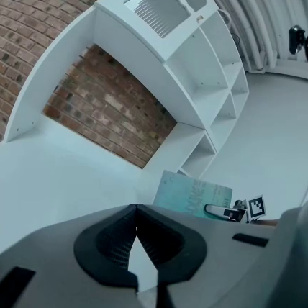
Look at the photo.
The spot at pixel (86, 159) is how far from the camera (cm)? 52.2 centimeters
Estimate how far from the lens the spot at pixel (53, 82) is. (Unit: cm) 27.2 centimeters
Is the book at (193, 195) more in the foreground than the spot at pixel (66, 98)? yes
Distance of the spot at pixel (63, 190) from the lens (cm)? 32.3 centimeters
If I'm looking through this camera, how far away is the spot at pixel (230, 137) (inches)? 40.5 inches
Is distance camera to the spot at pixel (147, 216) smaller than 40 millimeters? no
